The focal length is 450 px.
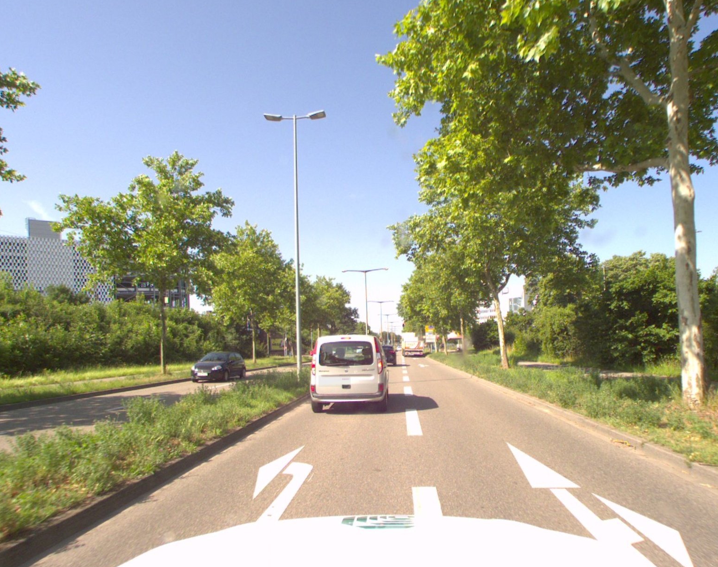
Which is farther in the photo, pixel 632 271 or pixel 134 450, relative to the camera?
pixel 632 271

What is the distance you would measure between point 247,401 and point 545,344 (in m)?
29.2

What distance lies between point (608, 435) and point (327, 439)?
4.49 meters

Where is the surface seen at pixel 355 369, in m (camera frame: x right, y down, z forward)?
(-0.08, 1.80, 9.36)

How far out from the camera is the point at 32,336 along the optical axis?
29.1 metres

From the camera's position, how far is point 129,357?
38.7 metres

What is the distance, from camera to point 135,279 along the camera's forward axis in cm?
2121

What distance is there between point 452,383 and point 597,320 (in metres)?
11.5

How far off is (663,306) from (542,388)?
13.8 m

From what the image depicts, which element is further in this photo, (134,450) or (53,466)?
(134,450)

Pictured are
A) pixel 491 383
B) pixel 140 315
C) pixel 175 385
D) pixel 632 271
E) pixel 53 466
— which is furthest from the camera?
pixel 140 315

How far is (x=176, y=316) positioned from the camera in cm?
6033

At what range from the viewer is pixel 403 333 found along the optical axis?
243ft

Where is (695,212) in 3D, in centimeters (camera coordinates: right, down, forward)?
(613, -125, 827)

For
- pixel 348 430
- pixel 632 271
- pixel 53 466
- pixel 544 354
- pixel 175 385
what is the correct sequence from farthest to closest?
1. pixel 544 354
2. pixel 632 271
3. pixel 175 385
4. pixel 348 430
5. pixel 53 466

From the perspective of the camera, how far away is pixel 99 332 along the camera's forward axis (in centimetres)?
3761

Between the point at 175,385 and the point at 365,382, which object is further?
the point at 175,385

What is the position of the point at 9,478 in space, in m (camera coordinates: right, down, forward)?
(-3.31, 1.83, 4.18)

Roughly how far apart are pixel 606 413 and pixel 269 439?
19.2ft

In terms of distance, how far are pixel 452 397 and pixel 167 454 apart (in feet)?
28.3

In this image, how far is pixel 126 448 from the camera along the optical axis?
203 inches

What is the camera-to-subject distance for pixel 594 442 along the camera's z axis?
631 cm

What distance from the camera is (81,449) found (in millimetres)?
4852
